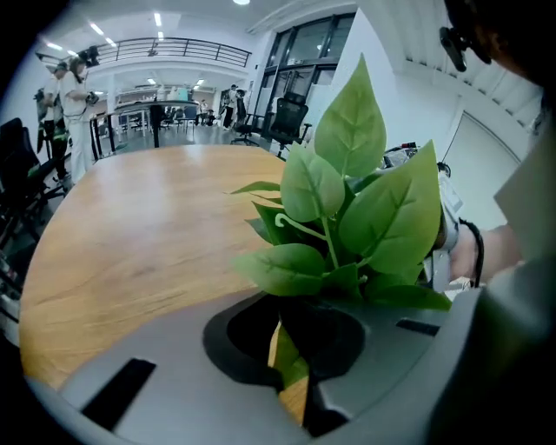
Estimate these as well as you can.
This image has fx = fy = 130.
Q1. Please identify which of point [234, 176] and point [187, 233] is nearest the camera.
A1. Point [187, 233].

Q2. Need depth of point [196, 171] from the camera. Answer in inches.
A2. 15.9 in.

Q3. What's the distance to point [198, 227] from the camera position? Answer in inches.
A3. 9.4 in.

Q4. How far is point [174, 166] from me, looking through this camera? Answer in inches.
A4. 15.6 in.

